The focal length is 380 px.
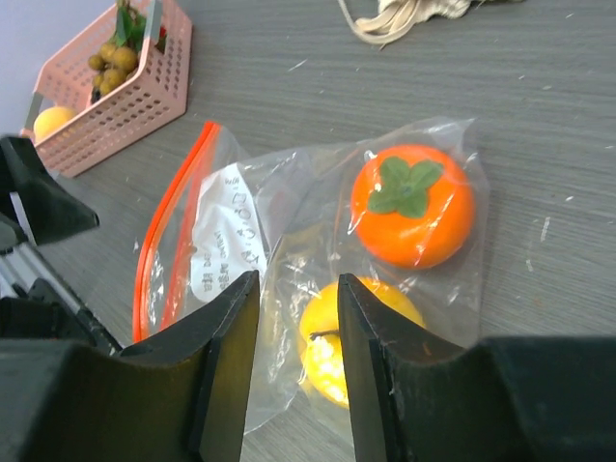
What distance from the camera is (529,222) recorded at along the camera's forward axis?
25.5 cm

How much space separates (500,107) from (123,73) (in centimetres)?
43.0

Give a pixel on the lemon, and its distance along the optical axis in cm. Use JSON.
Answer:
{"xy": [318, 337], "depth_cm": 21.8}

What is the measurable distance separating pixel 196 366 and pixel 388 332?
0.142 feet

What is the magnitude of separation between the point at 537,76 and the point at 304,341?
10.25 inches

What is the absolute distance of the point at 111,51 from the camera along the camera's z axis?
18.97 inches

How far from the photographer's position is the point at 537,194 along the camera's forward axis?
0.848 feet

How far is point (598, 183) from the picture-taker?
0.243m

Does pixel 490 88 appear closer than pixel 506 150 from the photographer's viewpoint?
No

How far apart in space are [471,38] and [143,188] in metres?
0.419

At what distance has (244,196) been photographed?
27.3 centimetres

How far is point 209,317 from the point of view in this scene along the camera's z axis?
0.096 m

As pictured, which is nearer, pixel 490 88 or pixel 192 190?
pixel 192 190

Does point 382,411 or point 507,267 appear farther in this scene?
point 507,267

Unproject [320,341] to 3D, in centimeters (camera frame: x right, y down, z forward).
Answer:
(0.7, 6.3, 21.5)

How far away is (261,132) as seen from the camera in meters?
0.423

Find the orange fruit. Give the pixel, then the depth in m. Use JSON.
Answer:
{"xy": [413, 204], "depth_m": 0.235}

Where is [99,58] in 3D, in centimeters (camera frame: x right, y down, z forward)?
(-29.0, -24.0, 52.1)

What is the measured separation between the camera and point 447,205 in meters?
0.228
